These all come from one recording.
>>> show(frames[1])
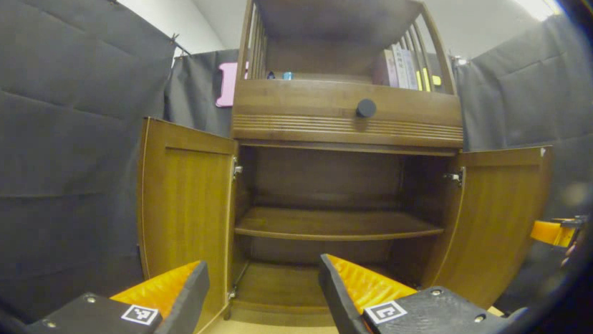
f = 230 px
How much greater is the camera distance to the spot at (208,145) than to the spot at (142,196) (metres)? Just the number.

0.176

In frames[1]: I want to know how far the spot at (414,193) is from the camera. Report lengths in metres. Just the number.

0.832

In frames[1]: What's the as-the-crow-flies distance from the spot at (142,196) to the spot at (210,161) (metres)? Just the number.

0.208

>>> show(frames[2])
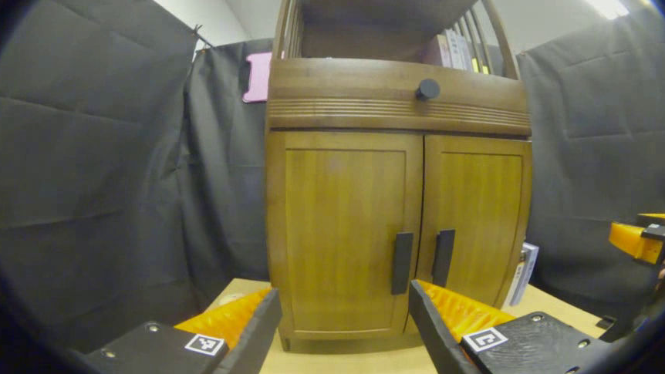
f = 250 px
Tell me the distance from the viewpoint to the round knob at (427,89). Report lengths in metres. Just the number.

0.460

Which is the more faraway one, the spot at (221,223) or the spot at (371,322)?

spot at (221,223)

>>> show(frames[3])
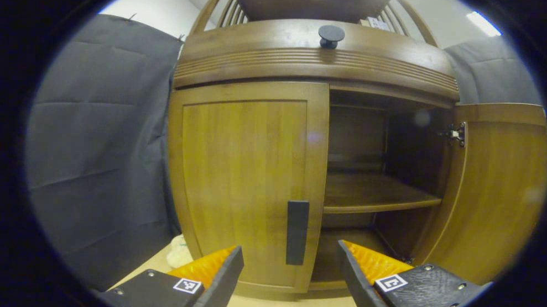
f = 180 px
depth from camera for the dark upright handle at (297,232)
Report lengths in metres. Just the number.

0.274

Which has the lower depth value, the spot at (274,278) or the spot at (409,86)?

spot at (409,86)

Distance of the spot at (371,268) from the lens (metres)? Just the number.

0.085

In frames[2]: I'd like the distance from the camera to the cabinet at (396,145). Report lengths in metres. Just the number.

0.500

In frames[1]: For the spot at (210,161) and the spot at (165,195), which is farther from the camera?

spot at (210,161)

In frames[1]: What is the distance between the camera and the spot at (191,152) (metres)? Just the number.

0.359

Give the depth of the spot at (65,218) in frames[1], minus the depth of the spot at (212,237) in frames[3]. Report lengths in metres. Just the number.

0.413

